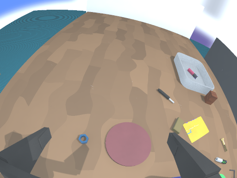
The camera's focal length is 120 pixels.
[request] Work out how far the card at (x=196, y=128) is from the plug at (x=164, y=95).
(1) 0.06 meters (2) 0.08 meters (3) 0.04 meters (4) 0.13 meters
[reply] (4)
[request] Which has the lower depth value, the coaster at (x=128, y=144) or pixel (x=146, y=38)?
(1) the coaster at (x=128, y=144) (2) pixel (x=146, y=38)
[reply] (1)
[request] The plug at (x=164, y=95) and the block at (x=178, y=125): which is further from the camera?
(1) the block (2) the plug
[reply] (2)
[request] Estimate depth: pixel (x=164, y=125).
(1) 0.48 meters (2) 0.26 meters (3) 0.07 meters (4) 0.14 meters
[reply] (2)
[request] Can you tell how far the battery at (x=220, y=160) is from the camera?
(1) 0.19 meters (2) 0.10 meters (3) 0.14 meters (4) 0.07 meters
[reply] (1)
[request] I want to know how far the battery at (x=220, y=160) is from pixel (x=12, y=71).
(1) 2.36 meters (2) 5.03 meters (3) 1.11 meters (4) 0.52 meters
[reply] (1)
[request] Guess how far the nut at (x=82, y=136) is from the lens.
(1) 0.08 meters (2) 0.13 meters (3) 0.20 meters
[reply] (3)
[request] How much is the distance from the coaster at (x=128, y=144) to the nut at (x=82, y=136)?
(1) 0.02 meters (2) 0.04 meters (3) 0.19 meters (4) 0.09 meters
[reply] (4)
